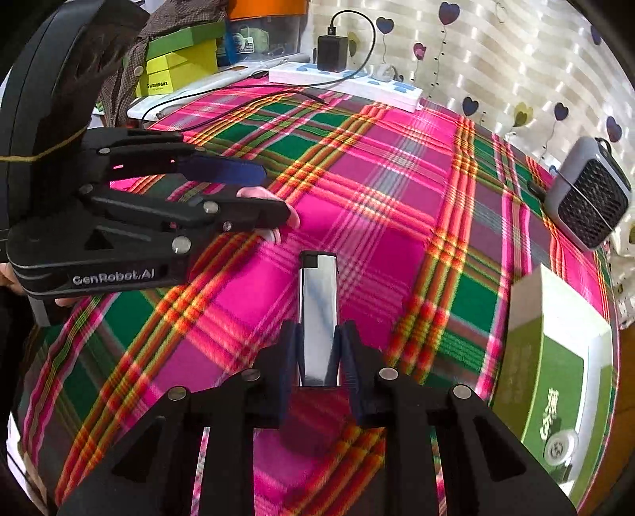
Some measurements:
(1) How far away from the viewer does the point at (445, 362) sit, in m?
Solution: 0.120 meters
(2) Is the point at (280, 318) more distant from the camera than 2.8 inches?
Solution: yep
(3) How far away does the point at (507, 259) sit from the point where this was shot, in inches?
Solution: 6.3 inches
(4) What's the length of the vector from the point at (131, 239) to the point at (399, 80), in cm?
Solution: 66.7 centimeters
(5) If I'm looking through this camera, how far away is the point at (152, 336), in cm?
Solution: 12.1 centimeters
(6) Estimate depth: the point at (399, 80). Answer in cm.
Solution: 46.0 centimeters
